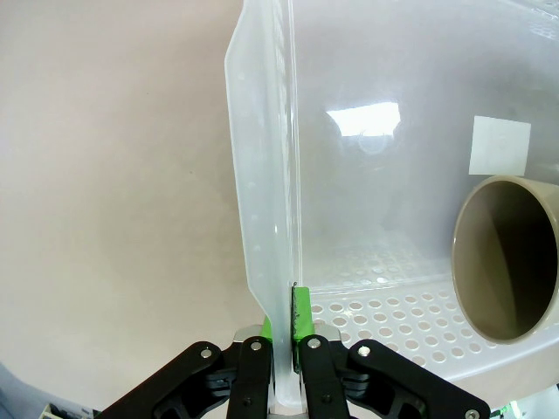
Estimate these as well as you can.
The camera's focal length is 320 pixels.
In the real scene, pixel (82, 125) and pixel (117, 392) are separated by 11.3 inches, point to point.
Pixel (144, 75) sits 6.2 inches from the camera.
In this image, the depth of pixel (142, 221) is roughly 7.6 inches.
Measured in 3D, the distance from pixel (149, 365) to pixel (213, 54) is 10.3 inches.
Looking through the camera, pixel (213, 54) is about 6.0 inches away.
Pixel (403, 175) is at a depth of 7.6 inches.
